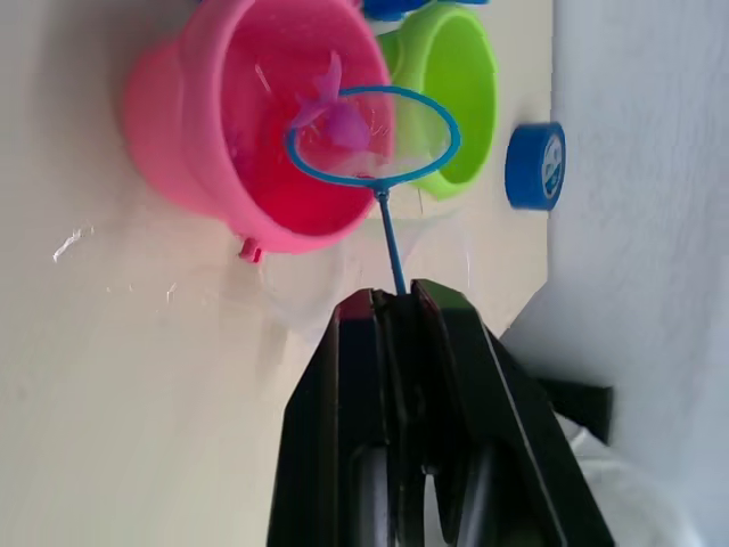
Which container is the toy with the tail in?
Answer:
The pink bucket
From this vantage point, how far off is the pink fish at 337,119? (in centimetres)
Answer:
20.1
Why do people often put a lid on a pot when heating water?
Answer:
A lid traps heat, so the water boils sooner.
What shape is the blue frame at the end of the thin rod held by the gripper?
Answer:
It is an oval loop.
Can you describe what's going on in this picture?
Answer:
A black gripper is holding a blue-rimmed hoop on a thin handle over some colorful containers on a pale surface. A pink bucket holds a purplish-pink toy with a tail, and a bright green container sits beside it. A blue roll that looks like tape lies nearby.
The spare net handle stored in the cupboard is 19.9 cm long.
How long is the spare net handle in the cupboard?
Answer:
19.9 cm
